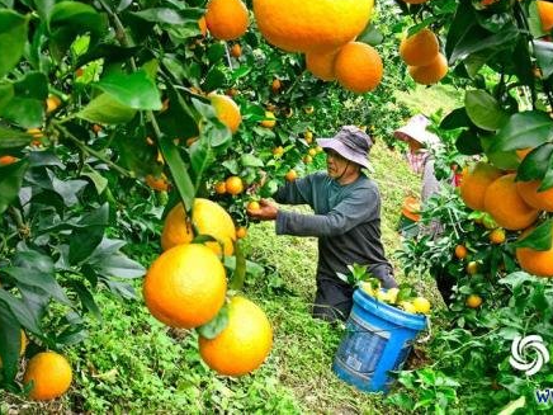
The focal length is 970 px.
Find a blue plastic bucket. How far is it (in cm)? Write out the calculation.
Position in the image: (374, 343)
Opposite edges: (354, 386), (392, 306)
Apparent size = sqrt((392 - 354)**2 + (386 - 306)**2) = 89 px
Physical size ~ 34.4 cm
Distance = focal length * physical size / apparent size = 970 * 34.4 / 89 = 374.9 cm
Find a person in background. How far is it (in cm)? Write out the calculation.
Position in the image: (335, 220)
Opposite edges: (340, 128), (340, 319)
Apparent size = 319 - 128 = 191 px
Physical size ~ 86.8 cm
Distance = focal length * physical size / apparent size = 970 * 86.8 / 191 = 440.8 cm
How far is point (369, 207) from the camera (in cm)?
432.9
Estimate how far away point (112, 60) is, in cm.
188.0
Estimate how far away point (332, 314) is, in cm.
441.0
